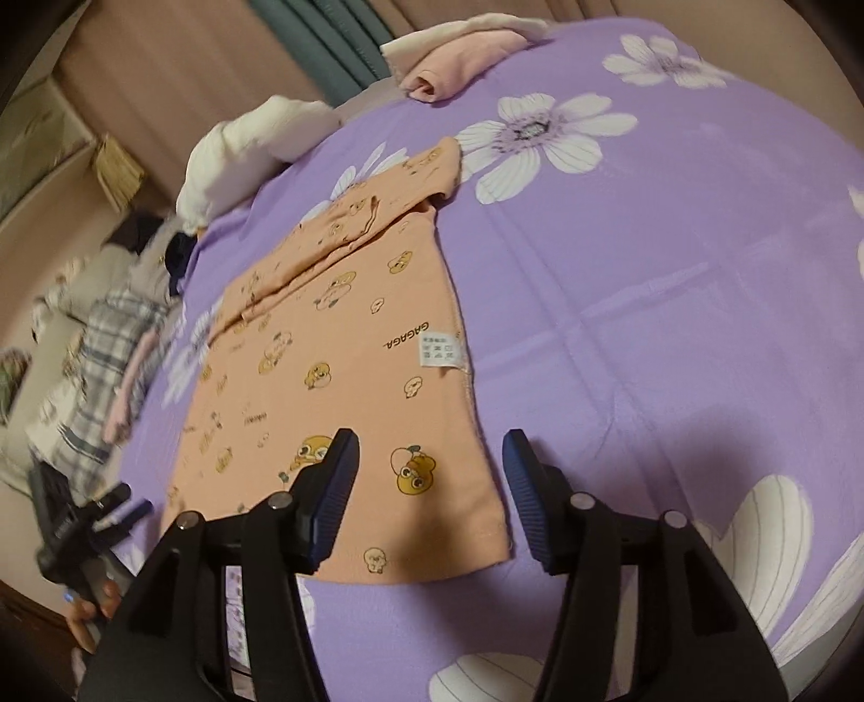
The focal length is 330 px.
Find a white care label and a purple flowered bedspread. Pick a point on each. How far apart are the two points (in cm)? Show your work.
White care label: pixel (439, 349), depth ≈ 16.5 cm
Purple flowered bedspread: pixel (652, 230), depth ≈ 15.4 cm
Difference in the image plane ≈ 14.5 cm
Depth difference = 16.5 − 15.4 = 1.1 cm
Straight-line distance = √(difference in the image plane² + depth difference²) = √(14.5² + 1.1²) = 14.5 cm
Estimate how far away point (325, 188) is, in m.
0.527
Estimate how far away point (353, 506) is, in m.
0.154
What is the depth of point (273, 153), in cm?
52.4
